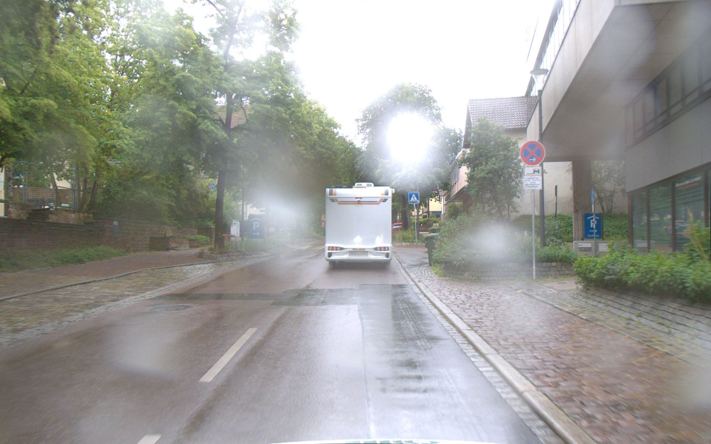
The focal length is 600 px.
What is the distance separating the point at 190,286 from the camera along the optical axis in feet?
47.7

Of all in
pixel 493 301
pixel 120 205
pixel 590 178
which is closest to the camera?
pixel 493 301

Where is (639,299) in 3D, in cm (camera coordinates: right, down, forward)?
(419, 117, 900)

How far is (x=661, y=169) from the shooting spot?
59.6 ft

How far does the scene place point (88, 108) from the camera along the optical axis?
63.1 feet

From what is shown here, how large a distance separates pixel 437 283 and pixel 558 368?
339 inches

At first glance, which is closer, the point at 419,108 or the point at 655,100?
the point at 655,100

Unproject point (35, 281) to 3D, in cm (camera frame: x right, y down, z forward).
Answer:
(-830, 153, 1523)

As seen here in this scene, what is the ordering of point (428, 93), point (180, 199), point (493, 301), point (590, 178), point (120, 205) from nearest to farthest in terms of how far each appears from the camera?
1. point (493, 301)
2. point (120, 205)
3. point (180, 199)
4. point (590, 178)
5. point (428, 93)

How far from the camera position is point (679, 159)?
1653cm

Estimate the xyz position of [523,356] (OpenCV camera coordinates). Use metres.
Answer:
(1.81, 1.47, 6.69)

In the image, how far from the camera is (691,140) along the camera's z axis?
614 inches

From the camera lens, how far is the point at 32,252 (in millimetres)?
18739

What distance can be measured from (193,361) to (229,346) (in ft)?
2.51

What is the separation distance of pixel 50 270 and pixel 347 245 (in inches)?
358

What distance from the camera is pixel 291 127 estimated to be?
25.8 metres

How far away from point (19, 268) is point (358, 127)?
1334 inches

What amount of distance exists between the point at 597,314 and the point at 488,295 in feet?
10.8

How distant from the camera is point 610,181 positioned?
140 feet

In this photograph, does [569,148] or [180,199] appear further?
[180,199]

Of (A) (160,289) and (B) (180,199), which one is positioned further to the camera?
(B) (180,199)

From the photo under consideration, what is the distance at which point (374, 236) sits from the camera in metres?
19.5

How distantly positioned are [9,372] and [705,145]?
1515 cm
